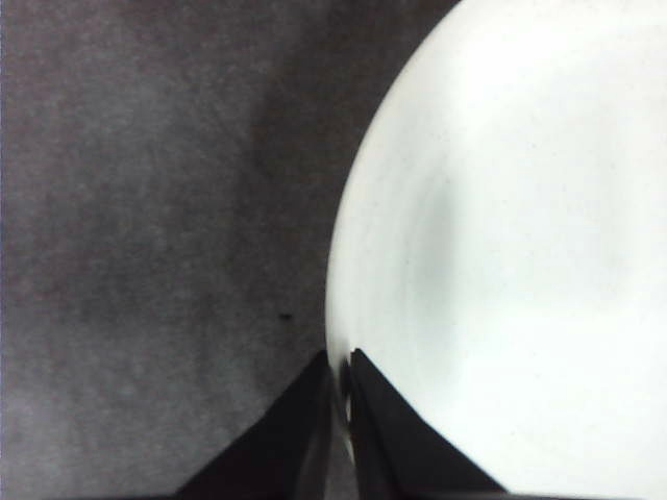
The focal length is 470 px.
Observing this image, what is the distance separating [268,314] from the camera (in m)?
0.142

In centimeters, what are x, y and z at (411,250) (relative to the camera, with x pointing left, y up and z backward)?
(-2.0, 0.0, -13.5)

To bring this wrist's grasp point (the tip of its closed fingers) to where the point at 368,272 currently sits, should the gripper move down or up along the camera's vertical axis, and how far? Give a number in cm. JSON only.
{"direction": "up", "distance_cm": 2.4}

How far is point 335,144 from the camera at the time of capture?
139 millimetres

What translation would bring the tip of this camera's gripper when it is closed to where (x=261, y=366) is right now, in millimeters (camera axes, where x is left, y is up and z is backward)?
(25, -5, -20)

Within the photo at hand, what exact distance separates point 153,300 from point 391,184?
0.077 meters

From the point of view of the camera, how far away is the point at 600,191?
0.466 ft

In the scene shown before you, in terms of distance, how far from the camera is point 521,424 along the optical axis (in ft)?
0.470

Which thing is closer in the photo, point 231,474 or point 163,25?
point 231,474

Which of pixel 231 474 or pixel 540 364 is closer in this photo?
pixel 231 474

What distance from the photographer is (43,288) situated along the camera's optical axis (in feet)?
0.455

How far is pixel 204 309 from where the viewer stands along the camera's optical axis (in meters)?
0.141

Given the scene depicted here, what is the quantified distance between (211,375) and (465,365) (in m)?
0.076

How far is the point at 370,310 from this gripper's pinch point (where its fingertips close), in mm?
16

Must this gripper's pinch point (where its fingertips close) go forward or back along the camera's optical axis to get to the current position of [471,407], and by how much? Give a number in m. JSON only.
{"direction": "forward", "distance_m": 0.018}

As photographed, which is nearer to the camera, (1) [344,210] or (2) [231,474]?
(2) [231,474]

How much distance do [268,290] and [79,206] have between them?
0.059m

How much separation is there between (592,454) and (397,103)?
120 millimetres

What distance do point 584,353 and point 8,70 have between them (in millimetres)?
187

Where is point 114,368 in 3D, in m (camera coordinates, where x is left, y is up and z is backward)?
(0.067, -0.035, -0.141)

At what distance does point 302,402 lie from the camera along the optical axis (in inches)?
3.68

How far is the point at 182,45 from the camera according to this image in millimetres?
135

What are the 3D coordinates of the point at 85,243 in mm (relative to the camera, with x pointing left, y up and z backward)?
(74, 2, -138)

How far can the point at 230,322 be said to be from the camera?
5.59 inches
